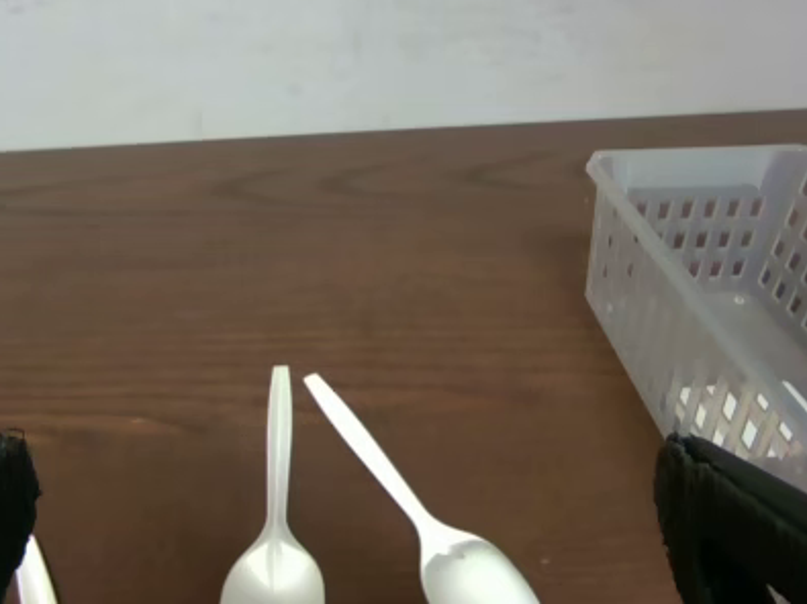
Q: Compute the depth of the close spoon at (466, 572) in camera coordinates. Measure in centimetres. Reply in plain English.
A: I'd say 24.7 cm.
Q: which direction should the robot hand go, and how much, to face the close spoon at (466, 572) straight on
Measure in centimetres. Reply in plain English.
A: Roughly 4.8 cm right and 14.9 cm down.
